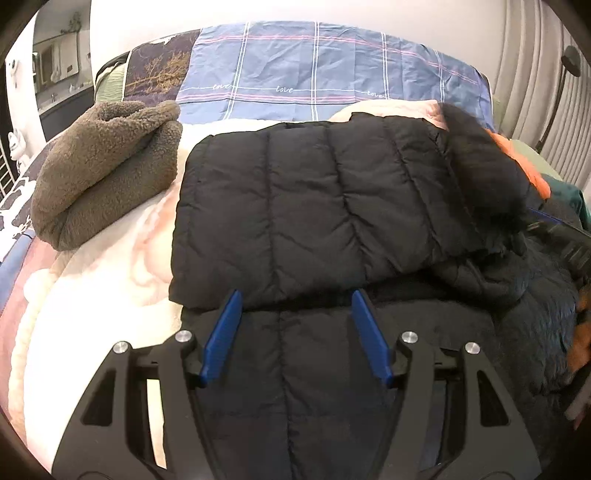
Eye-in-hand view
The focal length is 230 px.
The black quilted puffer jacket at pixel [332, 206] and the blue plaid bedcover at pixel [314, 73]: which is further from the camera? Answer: The blue plaid bedcover is the more distant one.
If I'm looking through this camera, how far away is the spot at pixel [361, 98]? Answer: I'd estimate 76.4 centimetres.
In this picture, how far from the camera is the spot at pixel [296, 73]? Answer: It's roughly 74.5 centimetres from the lens.
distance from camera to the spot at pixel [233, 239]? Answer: I'd say 15.2 centimetres.
